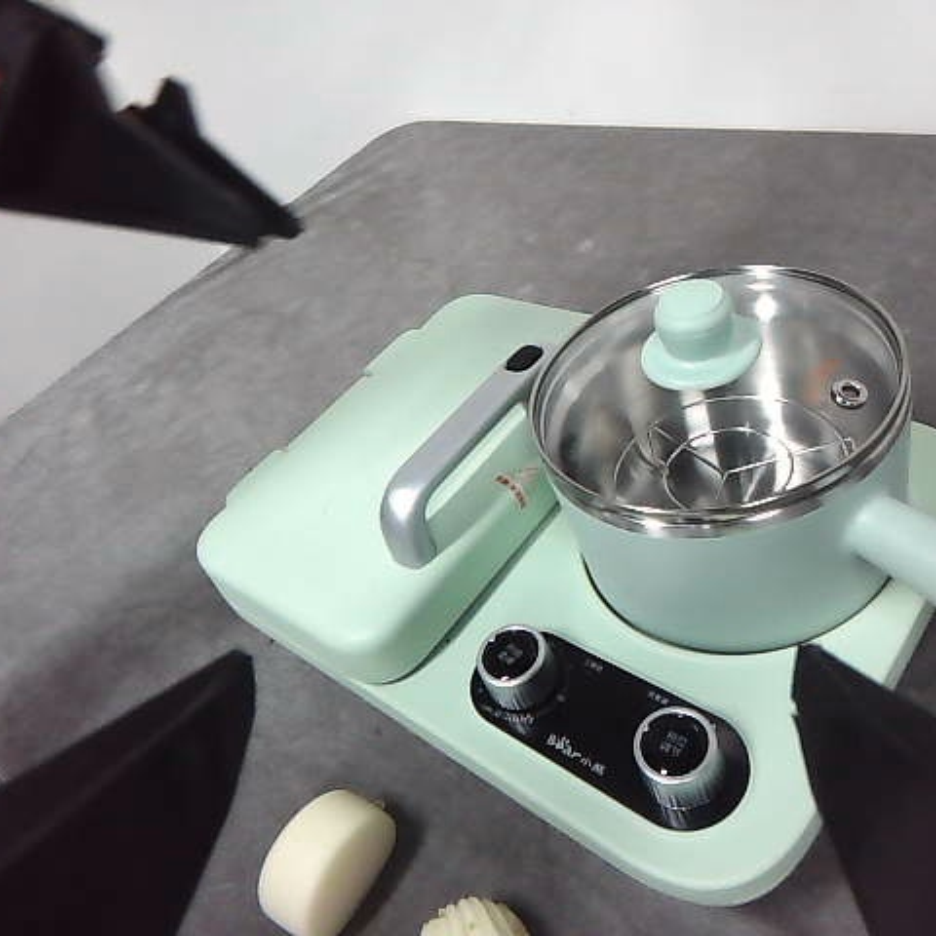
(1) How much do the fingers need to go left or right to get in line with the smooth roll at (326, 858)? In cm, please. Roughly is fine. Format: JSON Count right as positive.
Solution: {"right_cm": -9}
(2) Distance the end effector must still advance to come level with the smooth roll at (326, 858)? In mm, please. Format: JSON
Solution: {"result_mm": 194}
